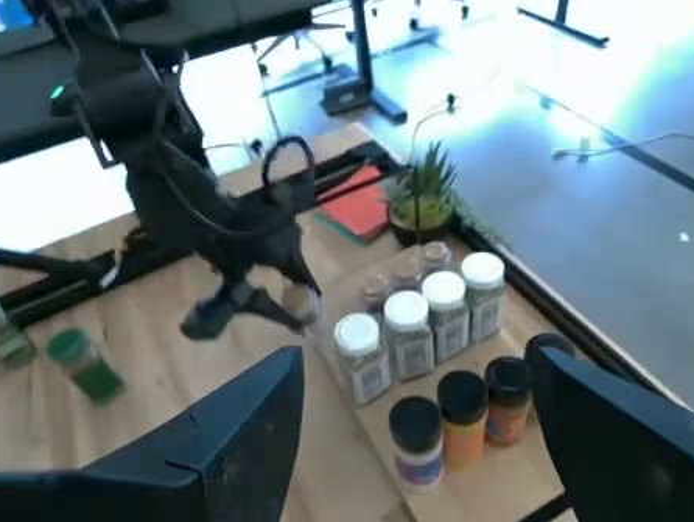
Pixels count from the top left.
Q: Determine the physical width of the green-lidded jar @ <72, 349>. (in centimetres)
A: 4.4
